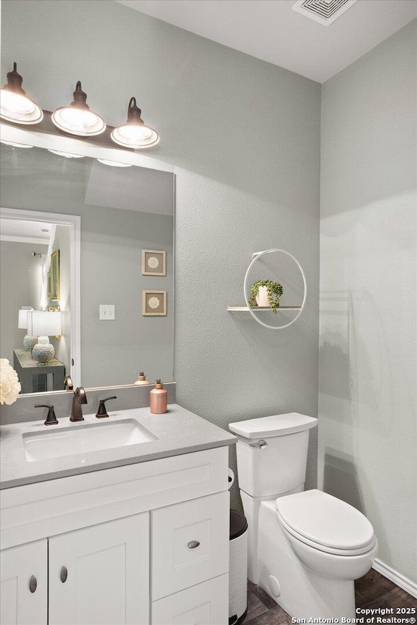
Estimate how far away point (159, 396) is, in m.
1.781
